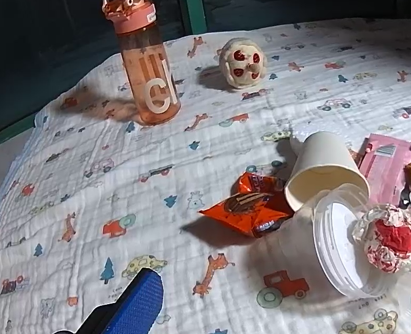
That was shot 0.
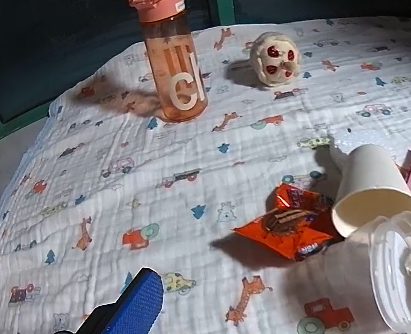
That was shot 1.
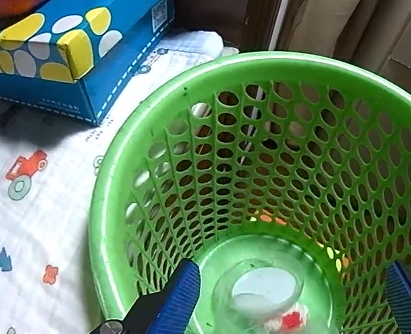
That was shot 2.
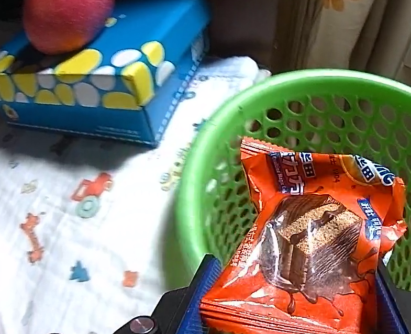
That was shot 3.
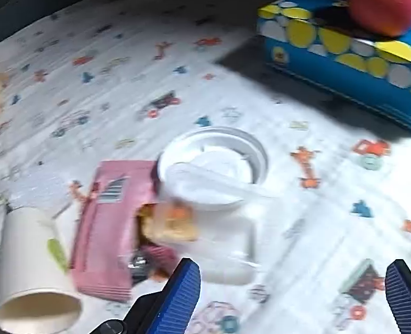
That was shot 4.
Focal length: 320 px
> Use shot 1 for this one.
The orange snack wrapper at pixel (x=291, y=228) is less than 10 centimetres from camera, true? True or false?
False.
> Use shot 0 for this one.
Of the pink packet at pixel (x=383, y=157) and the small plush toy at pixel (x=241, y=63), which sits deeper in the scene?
The small plush toy.
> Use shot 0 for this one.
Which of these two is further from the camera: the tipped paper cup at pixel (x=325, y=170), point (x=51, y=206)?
Point (x=51, y=206).
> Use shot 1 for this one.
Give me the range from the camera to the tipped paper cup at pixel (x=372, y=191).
~22.5 centimetres.
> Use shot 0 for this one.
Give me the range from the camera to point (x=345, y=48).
~63.0 centimetres.
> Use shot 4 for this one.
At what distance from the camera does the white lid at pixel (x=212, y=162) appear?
~29.6 centimetres.
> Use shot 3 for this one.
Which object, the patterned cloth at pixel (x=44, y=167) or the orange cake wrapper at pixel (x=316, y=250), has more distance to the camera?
The patterned cloth.
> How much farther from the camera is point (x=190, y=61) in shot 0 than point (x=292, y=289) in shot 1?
44.2 centimetres.
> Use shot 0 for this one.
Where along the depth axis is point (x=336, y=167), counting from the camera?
~26.1 centimetres.
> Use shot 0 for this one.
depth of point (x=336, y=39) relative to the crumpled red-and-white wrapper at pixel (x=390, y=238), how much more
~46.0 centimetres.
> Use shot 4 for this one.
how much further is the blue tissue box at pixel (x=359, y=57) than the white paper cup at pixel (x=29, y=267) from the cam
~9.1 centimetres.
